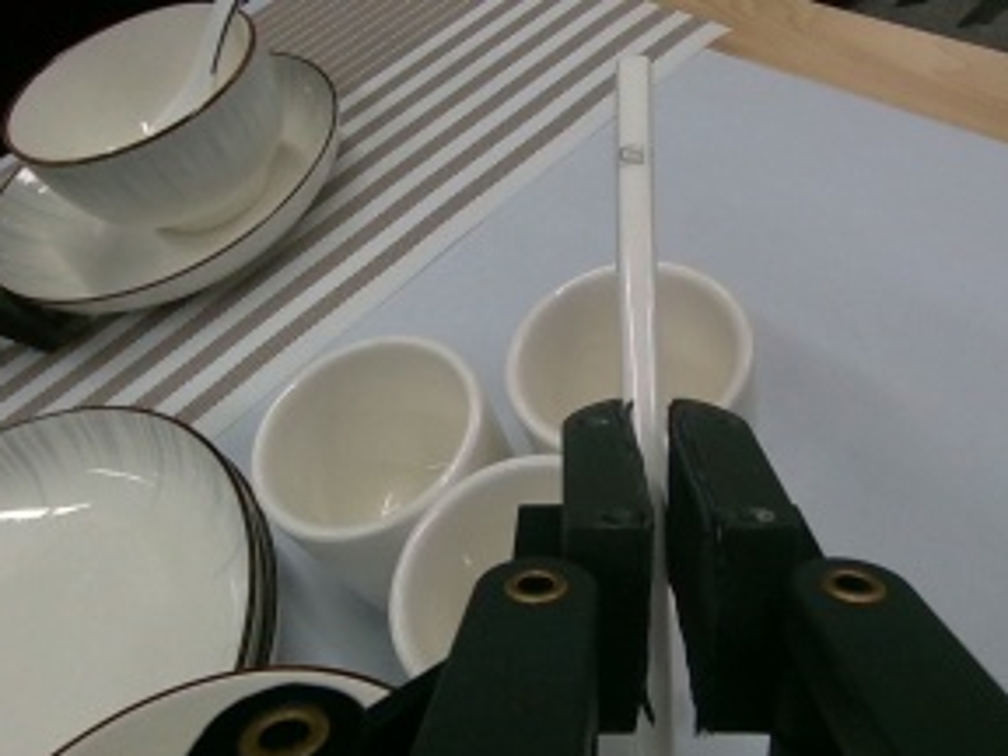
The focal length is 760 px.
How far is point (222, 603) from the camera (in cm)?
23.7
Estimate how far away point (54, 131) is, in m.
0.342
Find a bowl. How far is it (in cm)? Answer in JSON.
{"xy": [152, 169], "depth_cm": 30.1}
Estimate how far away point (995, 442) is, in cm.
23.4
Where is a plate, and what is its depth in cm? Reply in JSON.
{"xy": [75, 264], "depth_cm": 36.8}
